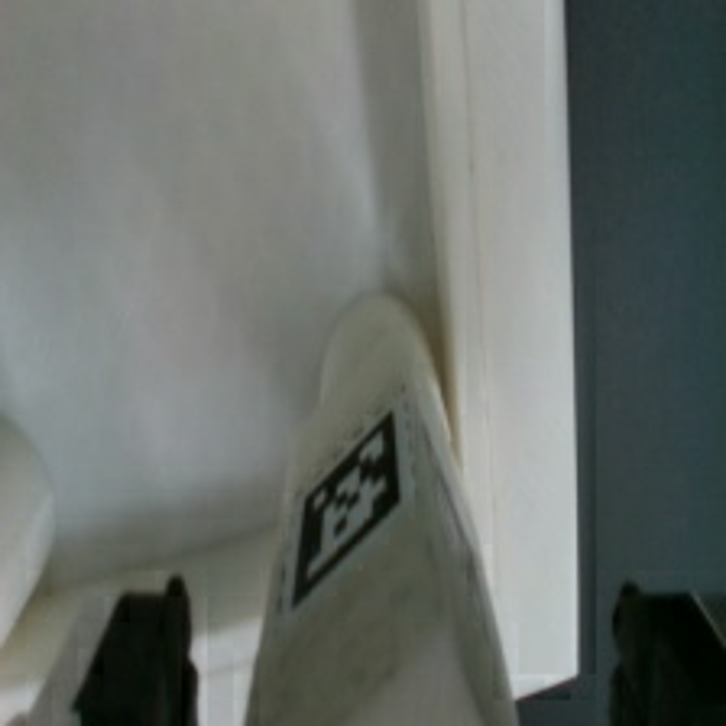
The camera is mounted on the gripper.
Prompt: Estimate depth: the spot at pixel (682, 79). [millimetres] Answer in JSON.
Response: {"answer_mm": 136}

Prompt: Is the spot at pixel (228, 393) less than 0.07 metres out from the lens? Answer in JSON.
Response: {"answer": false}

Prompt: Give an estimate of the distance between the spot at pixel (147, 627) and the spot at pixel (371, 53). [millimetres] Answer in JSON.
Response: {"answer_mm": 92}

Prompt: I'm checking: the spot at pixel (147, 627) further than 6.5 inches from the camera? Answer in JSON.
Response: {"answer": false}

